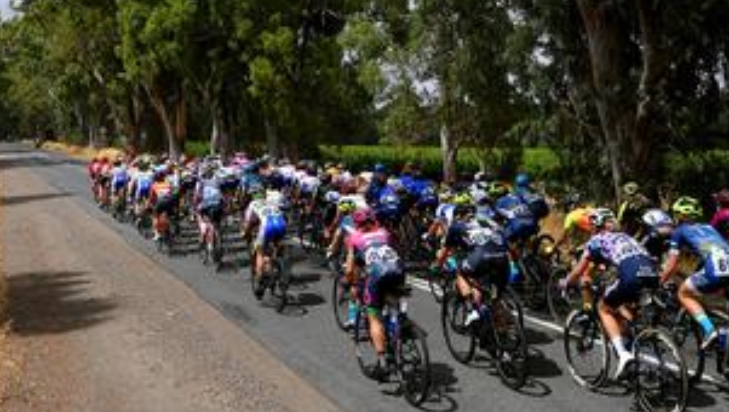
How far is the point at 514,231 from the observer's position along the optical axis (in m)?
13.1

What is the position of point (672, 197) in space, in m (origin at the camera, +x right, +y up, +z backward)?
(6.27, 0.22, -19.45)

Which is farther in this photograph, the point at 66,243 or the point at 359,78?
the point at 359,78

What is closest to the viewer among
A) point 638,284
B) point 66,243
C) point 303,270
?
point 638,284

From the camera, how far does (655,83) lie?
18689 millimetres

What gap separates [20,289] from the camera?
50.3ft

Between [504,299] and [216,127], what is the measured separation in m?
33.4

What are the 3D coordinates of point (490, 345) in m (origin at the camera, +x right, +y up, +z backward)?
(1.31, -1.46, -9.98)

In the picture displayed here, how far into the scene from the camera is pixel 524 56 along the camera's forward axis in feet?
66.9

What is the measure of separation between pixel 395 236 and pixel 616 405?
760 centimetres

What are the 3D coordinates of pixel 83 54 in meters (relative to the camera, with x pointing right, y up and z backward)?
(-16.63, 8.95, -51.97)

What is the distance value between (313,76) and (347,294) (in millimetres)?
21812

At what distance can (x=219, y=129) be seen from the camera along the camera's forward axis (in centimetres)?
4240

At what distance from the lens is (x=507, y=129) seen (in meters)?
23.5

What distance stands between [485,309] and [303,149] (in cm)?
2958

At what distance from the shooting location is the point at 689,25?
59.9ft

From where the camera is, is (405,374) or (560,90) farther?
(560,90)

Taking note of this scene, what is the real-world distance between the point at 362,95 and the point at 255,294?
21327 mm

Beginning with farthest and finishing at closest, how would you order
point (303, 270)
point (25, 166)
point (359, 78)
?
point (25, 166)
point (359, 78)
point (303, 270)

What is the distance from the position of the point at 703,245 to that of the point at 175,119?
4244 centimetres

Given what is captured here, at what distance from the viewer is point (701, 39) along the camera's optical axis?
18.6 metres

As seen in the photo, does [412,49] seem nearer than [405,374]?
No

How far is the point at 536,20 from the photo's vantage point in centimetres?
2017
